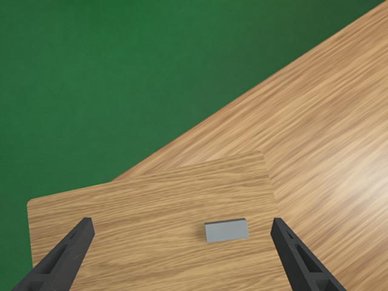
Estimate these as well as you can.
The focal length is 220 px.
[request] Depth to the block at 226,230, please. Answer in inches. Roughly is fine.
[reply] 13 inches
[request] Can you tell how far pixel 386,193 is from the camera (inches)? Roughly is fine.
[reply] 14 inches
[request] does the camera sit more than 8.2 inches from pixel 366,122
Write 1 for yes and 0 for no.
[reply] 1
[request] How far away does pixel 47,89 sit from the point where this was shot (inches)? Roughly is fine.
[reply] 49 inches
[request] Am I right that pixel 89,14 is closer to the camera than pixel 323,213, or not? Write 1 for yes and 0 for no.
[reply] 0
[request] Tell me the distance from the viewpoint to pixel 311,98. Answer in inches. Roughly is fine.
[reply] 15 inches
[request] From the camera, how far is pixel 322,88 (inches)? Roughly is fine.
[reply] 15 inches
